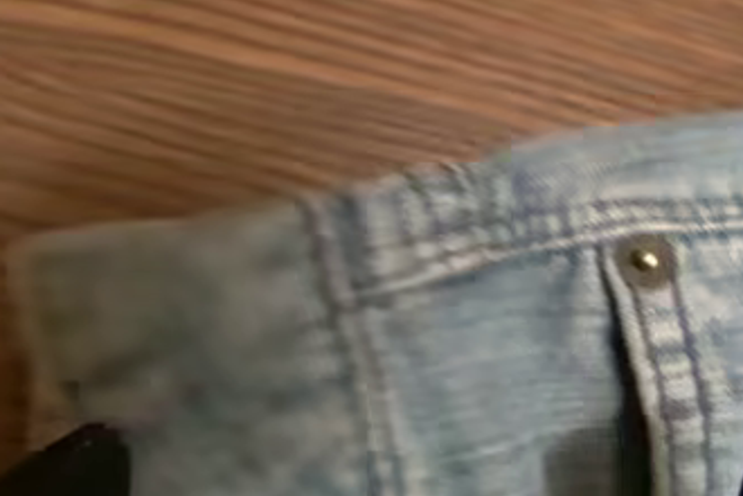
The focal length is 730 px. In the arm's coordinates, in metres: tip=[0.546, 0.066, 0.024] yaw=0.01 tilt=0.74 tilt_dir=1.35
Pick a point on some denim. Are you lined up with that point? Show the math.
Denim: pixel (442, 413)
Going straight down, the gripper lands at: (405, 457)
Offset right in the image ≈ 0.005 m
Offset up in the image ≈ 0.007 m
Image right, in the arm's axes = (cos(yaw), sin(yaw)) = (cos(0.01), sin(0.01)) = (1.000, 0.010)
Image up, in the arm's axes = (-sin(yaw), cos(yaw)) = (-0.010, 1.000)
Move = offset right × image right + offset up × image up = 0.005 × (1.000, 0.010) + 0.007 × (-0.010, 1.000) = (0.005, 0.007) m
Goal = tip + move = (0.546, 0.066) + (0.005, 0.007) = (0.551, 0.073) m
Distance to move = √(0.005² + 0.007²) = 0.009 m
Lined up (within 0.02 m)? 0.009 < 0.02, so yes
